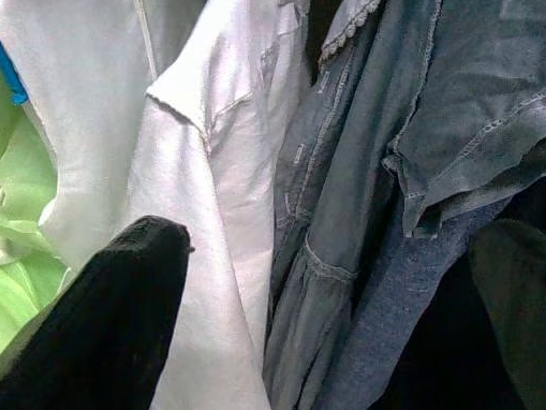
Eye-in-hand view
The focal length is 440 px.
1. what depth is point <262, 211> at
Use inches. Tell me briefly.
It's about 10.0 inches away.
2. Could you estimate how far point <396, 17> is from the camera? Use inches. Tell me briefly.
I'd say 10.0 inches.
3. Depth of point <456, 81> from the viewer? Use inches. Tell me briefly.
I'd estimate 7.9 inches.
